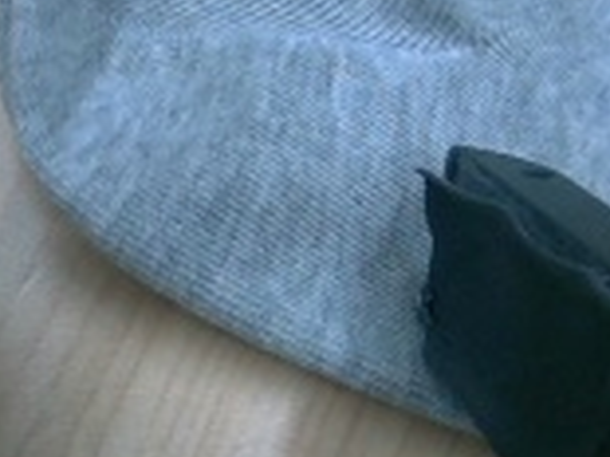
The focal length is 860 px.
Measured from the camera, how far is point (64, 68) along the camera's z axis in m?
0.09

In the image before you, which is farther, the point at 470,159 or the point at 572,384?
the point at 470,159

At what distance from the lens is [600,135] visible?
116 mm

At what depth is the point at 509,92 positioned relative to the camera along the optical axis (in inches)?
4.51

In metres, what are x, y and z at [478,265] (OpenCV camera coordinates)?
(0.016, 0.004, 0.088)

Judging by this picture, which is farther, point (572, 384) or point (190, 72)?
point (190, 72)

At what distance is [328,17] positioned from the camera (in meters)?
0.11

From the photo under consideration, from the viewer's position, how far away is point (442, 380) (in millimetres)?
99

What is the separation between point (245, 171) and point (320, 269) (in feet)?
0.04

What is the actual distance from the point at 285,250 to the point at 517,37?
0.150ft

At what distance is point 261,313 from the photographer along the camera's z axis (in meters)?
0.10

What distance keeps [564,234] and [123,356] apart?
51 mm

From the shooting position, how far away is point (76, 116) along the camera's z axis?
9.3cm

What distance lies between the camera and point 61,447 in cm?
9.5

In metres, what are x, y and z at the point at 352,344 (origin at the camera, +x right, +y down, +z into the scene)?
(0.005, 0.013, 0.098)

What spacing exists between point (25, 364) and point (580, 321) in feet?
0.20

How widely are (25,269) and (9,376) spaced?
0.01 meters

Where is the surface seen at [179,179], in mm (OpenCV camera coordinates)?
(-14, -5, 93)

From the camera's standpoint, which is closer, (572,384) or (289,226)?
(572,384)

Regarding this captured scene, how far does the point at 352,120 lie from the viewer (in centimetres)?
10.4
